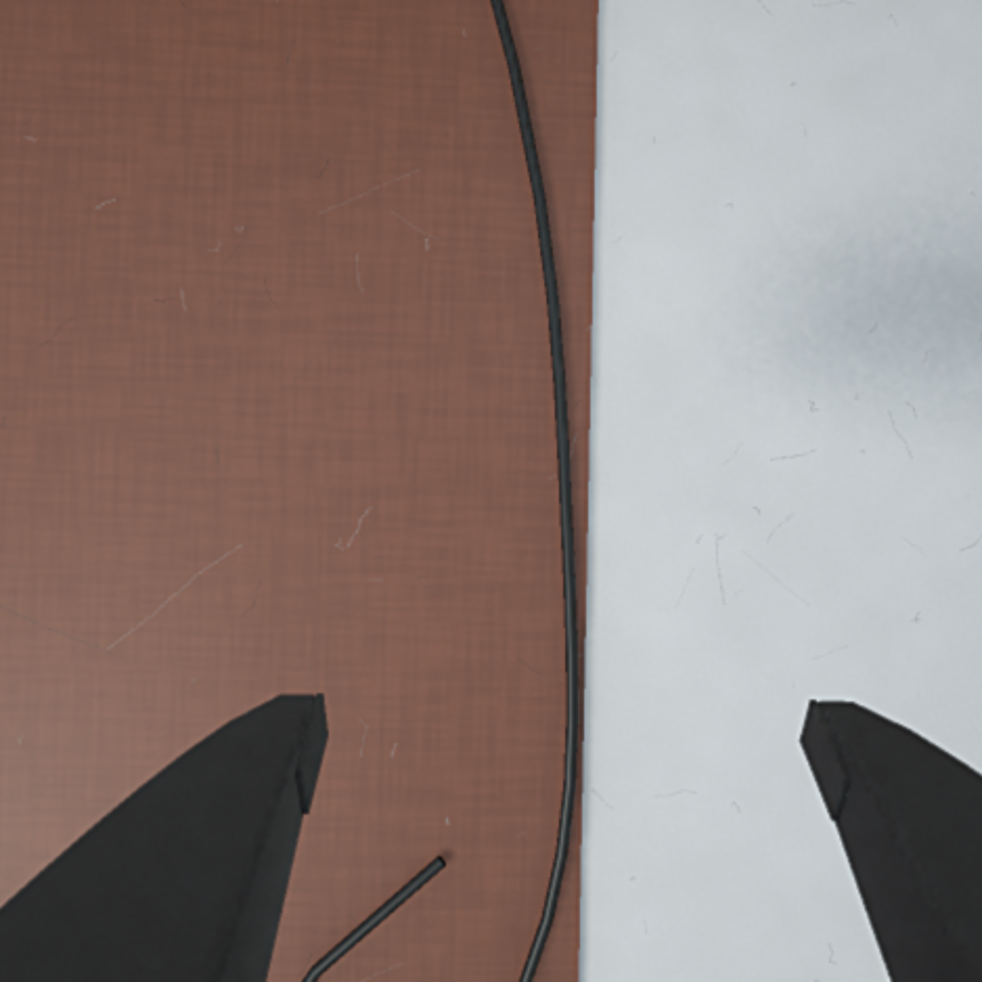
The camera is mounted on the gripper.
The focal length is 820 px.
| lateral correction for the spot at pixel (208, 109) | left |
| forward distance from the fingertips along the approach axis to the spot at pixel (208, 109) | 8 inches |
